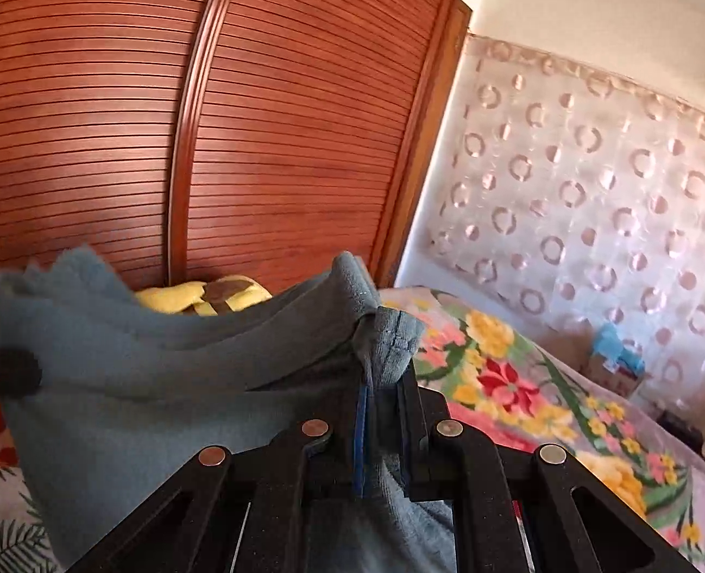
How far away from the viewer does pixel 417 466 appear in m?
0.07

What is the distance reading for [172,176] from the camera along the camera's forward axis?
0.64m

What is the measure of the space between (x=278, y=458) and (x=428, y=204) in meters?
2.16

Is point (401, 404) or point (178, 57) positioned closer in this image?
point (401, 404)

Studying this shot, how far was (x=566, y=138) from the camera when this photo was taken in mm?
1364

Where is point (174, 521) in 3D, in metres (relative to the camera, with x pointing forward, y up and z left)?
(0.049, -0.046, 0.037)

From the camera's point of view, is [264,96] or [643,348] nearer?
[264,96]

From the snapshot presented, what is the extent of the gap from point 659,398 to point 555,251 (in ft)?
3.19

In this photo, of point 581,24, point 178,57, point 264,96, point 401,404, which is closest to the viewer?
point 401,404

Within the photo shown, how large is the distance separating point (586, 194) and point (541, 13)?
1148 mm

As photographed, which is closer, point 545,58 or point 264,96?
point 264,96

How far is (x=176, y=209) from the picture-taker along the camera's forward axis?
2.234ft

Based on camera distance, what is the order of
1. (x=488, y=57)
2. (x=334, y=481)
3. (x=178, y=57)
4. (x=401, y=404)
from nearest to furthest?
1. (x=334, y=481)
2. (x=401, y=404)
3. (x=178, y=57)
4. (x=488, y=57)

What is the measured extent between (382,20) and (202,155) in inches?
24.84

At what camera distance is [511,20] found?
55.39 inches

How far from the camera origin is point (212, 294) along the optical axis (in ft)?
2.08

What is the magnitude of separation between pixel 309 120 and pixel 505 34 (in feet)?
5.25

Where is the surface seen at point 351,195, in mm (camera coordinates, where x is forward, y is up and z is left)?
(1038, 284, 5)

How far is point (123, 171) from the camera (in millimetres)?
552

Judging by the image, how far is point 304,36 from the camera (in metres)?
0.66

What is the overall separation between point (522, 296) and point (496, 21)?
1706 millimetres

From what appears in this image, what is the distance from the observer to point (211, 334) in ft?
0.66

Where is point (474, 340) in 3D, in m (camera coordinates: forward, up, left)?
(0.981, -0.165, -0.370)
